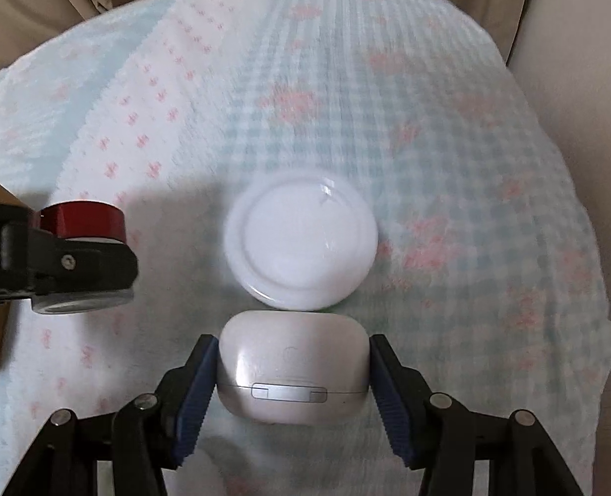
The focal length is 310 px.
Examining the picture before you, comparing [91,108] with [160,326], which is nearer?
[160,326]

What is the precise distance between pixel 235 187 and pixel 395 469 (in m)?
0.199

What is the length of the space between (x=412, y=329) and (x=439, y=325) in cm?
1.6

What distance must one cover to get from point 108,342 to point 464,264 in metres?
0.230

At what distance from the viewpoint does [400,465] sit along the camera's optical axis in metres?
0.125

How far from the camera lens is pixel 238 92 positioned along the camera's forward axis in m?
0.238

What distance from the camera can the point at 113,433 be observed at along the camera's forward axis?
54 millimetres

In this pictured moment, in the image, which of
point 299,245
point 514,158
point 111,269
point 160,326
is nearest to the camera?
point 111,269

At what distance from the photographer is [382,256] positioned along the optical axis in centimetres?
17.2

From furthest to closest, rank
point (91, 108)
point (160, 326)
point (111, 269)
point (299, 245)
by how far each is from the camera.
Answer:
point (91, 108) → point (160, 326) → point (299, 245) → point (111, 269)

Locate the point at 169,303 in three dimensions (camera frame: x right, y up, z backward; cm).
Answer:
(-8.2, -3.3, -16.9)

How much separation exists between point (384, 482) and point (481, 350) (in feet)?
0.301

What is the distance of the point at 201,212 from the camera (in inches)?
7.60

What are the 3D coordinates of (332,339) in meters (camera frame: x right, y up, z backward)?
(0.010, -0.032, -0.103)

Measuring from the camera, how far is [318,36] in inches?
10.77

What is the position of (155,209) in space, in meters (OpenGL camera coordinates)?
(-0.105, 0.028, -0.195)

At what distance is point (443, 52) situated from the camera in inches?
10.54

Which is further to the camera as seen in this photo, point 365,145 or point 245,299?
point 365,145

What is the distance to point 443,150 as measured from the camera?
0.203m

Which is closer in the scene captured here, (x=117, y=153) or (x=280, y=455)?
(x=280, y=455)

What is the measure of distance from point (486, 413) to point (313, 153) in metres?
0.200

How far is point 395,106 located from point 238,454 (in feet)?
0.878

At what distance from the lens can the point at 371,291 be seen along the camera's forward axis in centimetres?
16.4
